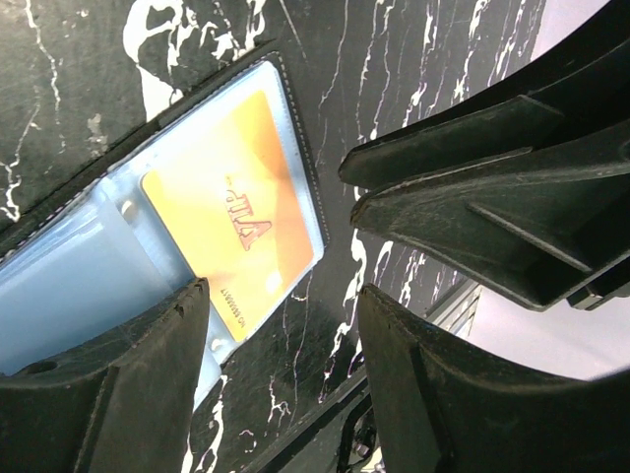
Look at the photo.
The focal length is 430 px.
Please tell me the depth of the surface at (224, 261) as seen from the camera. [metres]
0.151 m
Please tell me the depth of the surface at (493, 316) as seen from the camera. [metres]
0.653 m
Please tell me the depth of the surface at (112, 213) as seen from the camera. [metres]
0.110 m
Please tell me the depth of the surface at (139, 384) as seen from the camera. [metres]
0.078 m
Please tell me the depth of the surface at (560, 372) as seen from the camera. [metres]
0.611 m
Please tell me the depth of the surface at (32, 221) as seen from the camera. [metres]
0.098 m
